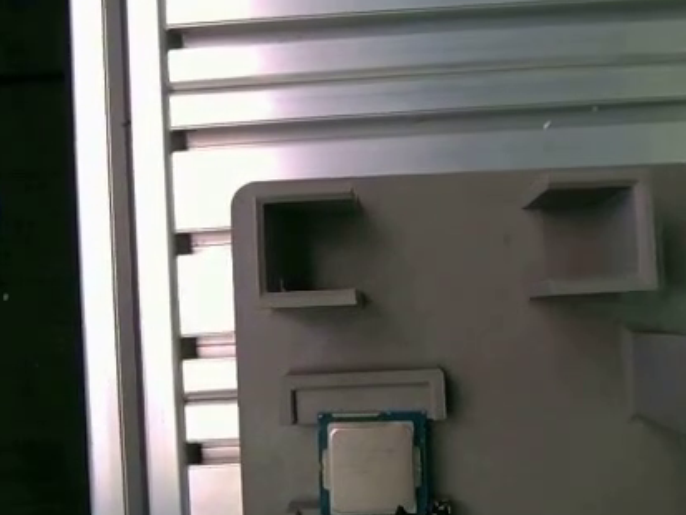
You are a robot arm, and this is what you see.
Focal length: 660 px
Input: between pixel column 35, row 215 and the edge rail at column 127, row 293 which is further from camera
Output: pixel column 35, row 215
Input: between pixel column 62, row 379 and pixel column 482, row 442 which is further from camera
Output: pixel column 62, row 379
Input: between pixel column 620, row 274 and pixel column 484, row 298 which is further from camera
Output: pixel column 484, row 298
